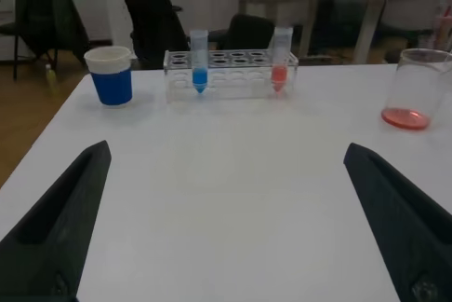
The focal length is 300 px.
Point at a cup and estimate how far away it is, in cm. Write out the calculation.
Pixel: (117, 90)
Edge pixels: (107, 47), (108, 104)
Apparent size = sqrt((108 - 107)^2 + (104 - 47)^2) = 57 px
Actual size: about 10.3 cm
Depth = focal length * actual size / apparent size = 300 * 10.3 / 57 = 54.2 cm
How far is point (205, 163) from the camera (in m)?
0.413
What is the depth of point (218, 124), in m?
0.494
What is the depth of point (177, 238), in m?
0.316
